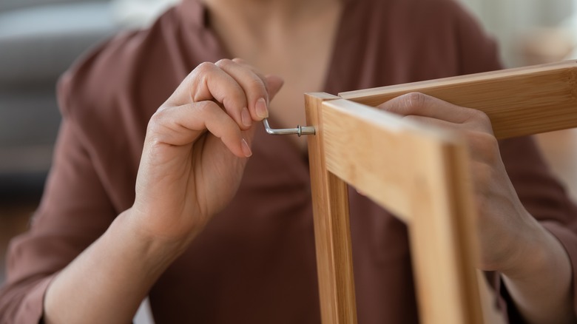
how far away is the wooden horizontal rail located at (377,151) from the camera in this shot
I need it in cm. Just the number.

76.6

